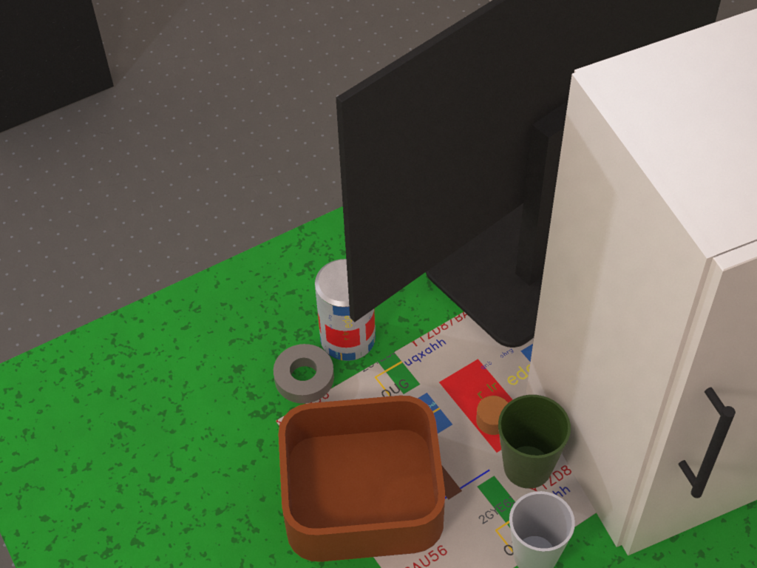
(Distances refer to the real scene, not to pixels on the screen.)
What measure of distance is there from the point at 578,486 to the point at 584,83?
53.6cm

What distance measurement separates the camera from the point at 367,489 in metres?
1.452

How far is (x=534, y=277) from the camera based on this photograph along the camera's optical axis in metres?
1.595

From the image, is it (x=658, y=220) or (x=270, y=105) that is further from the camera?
(x=270, y=105)

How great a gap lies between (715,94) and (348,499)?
0.621 meters

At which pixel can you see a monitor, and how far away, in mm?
[477, 151], 1351 mm

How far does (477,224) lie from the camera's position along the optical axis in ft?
4.789

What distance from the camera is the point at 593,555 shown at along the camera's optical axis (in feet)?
4.610

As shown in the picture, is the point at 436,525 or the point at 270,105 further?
the point at 270,105

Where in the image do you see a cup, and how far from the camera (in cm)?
[532,436], 146.4 cm

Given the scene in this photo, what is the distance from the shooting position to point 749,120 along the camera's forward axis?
1.065m

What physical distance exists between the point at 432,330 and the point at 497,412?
5.84 inches

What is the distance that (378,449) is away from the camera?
1481 mm

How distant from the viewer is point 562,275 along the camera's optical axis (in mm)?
1281

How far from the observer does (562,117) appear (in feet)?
4.583

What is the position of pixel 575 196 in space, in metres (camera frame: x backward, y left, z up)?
(-1.183, -0.179, 0.079)

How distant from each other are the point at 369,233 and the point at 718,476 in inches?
17.00

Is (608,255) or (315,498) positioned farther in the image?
(315,498)

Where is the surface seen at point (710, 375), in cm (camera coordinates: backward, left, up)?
(-112.0, -28.5, -7.8)
